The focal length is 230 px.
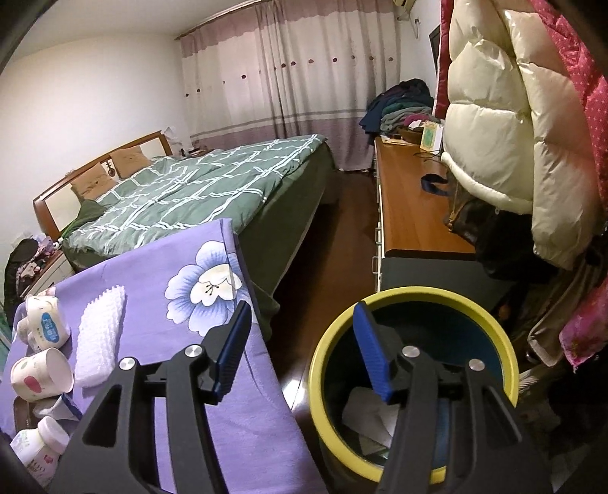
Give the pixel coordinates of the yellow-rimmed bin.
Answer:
(418, 300)

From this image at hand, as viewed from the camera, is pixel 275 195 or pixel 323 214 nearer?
pixel 275 195

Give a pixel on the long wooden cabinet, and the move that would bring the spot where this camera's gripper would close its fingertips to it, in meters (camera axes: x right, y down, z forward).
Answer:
(410, 213), offset (0.339, -0.146, 0.534)

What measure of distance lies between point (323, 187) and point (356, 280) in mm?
770

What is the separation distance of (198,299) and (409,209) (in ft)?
2.200

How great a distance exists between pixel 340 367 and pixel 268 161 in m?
1.302

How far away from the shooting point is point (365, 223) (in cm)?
181.3

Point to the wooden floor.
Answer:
(334,243)

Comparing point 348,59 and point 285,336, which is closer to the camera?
point 285,336

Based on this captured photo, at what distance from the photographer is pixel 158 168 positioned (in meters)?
2.016

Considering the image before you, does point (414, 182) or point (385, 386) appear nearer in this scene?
point (385, 386)

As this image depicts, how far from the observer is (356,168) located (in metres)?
2.678

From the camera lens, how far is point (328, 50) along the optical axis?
195.6 cm

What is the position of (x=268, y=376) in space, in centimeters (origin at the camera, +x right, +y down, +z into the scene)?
(-2.6, 10.1, 16.4)

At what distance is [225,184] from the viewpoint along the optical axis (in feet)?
3.675

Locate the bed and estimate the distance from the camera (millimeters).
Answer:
[198, 190], 1156 millimeters

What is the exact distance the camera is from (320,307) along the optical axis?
1.186 meters

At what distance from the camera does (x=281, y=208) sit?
1.042m

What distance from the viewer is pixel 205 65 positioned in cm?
228.2

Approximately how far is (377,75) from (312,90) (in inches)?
31.69

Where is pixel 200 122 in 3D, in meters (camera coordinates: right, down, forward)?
(-1.468, -1.822, 2.806)
